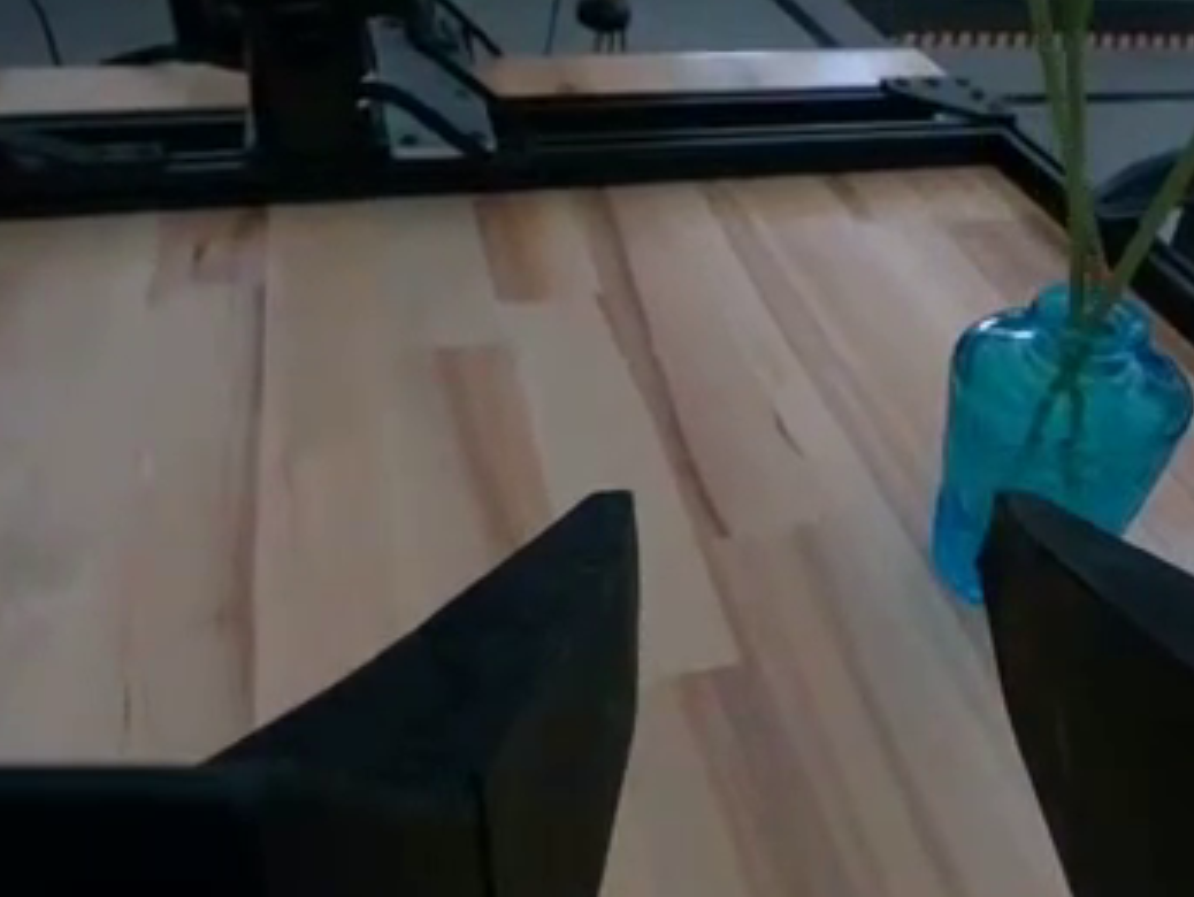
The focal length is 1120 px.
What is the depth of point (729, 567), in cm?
35.5
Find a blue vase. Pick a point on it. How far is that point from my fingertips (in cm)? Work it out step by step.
Where the fingertips would meet: at (825, 538), depth ~ 10.9 cm
Blue vase: at (1095, 464), depth ~ 31.6 cm
Ahead = object depth - fingertip depth = 31.6 - 10.9 = 20.7 cm
Right of the fingertips ~ 9.7 cm
Down from the fingertips ~ 1.4 cm
Straight-line distance = sqrt(ahead**2 + right**2 + down**2) = sqrt(20.7**2 + 9.7**2 + 1.4**2) = 22.9 cm
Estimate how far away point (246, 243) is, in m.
0.489
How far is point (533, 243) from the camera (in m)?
0.513
